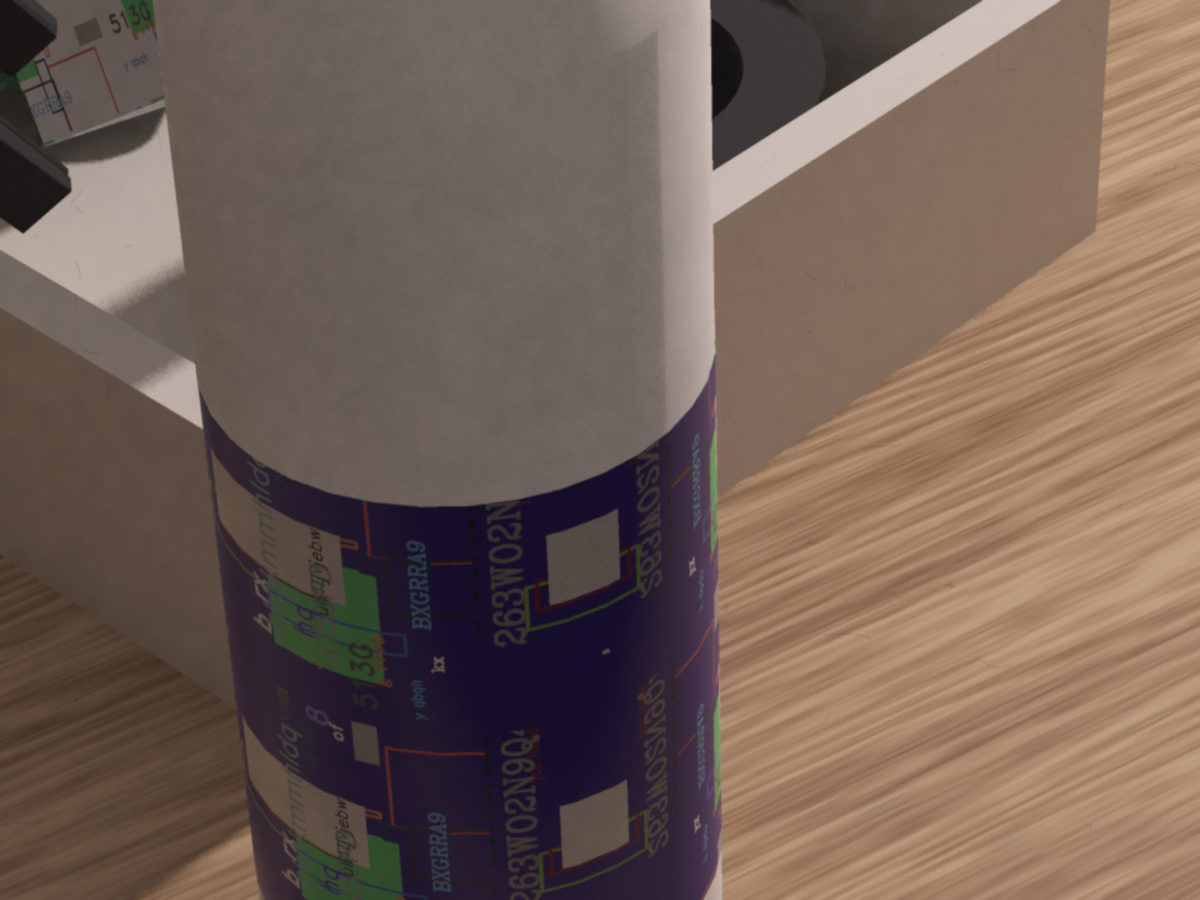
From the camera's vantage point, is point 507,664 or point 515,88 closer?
point 515,88

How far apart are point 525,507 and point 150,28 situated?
0.709 ft

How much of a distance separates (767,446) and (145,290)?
0.164 meters

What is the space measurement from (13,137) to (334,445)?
3.21 inches

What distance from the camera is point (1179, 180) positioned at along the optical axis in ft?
3.107

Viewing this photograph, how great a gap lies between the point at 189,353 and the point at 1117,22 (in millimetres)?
275

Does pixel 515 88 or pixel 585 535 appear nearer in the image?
pixel 515 88

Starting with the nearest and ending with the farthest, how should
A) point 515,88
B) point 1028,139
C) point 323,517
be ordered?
1. point 515,88
2. point 323,517
3. point 1028,139

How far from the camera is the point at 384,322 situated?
584mm

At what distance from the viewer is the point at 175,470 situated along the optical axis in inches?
30.33

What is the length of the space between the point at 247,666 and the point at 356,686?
0.099 ft

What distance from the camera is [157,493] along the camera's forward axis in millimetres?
780

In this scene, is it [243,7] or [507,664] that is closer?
[243,7]

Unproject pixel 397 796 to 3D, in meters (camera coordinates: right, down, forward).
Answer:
(-0.035, 0.059, 0.646)

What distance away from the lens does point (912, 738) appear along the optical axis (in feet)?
2.583

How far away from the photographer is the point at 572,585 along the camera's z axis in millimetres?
621

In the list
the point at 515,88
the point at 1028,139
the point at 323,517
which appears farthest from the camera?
the point at 1028,139

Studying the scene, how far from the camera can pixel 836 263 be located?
0.849 m

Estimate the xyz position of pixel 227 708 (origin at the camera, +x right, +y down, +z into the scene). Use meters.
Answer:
(-0.079, 0.055, 0.801)

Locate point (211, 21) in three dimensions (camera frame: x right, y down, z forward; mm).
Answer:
(-58, -65, 569)

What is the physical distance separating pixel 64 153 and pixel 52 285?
17.7 cm

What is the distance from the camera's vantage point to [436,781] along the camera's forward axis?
0.642 meters

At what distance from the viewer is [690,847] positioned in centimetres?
68.2
